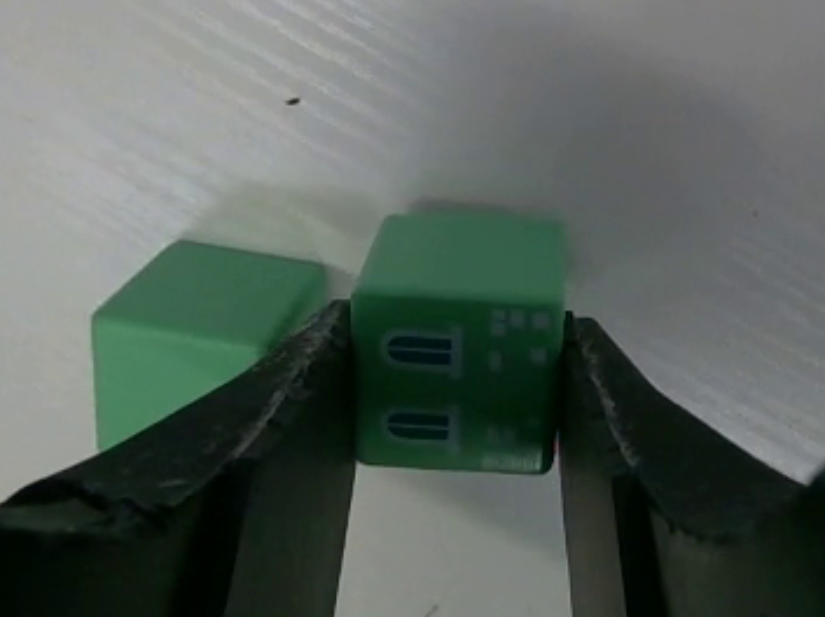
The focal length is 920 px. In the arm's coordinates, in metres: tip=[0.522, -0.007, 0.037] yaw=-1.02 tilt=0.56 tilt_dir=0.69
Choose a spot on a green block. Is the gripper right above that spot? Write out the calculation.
Green block: pixel (206, 309)
Spot straight below the gripper: (458, 328)
Error right in the picture ≈ -0.040 m
Error up in the picture ≈ 0.004 m
Picture right, in the arm's axes = (cos(yaw), sin(yaw)) = (cos(-1.02), sin(-1.02)) = (0.523, -0.852)
Picture up, in the arm's axes = (-sin(yaw), cos(yaw)) = (0.852, 0.523)
Move = error right × picture right + error up × picture up = -0.040 × (0.523, -0.852) + 0.004 × (0.852, 0.523) = (-0.018, 0.036) m
Target = tip + move = (0.522, -0.007) + (-0.018, 0.036) = (0.504, 0.029) m
Distance to move = √((-0.018)² + 0.036²) = 0.040 m
Lined up (within 0.02 m)? 0.040 ≥ 0.02, so no
